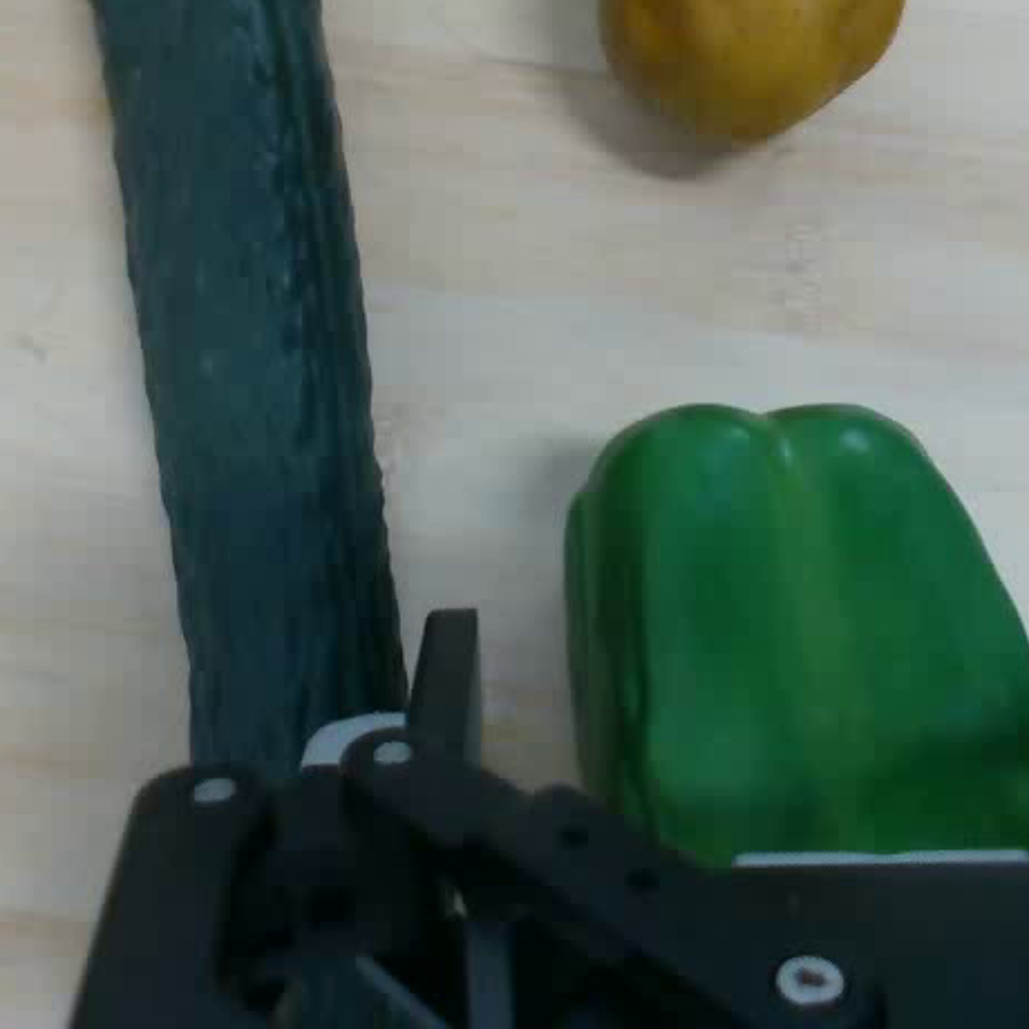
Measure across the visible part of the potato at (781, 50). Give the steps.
Real size ≈ 4.8 cm
Edge pixels: (607, 50), (884, 50)
Apparent size = 884 - 607 = 277 px
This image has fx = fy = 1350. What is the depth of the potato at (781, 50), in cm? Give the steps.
Depth = focal length * real size / apparent size = 1350 * 4.8 / 277 = 23.4 cm
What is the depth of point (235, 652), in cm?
21.0
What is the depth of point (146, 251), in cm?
22.2
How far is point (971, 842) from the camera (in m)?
0.182
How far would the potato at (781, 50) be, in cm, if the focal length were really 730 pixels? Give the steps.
Depth = focal length * real size / apparent size = 730 * 4.8 / 277 = 12.6 cm
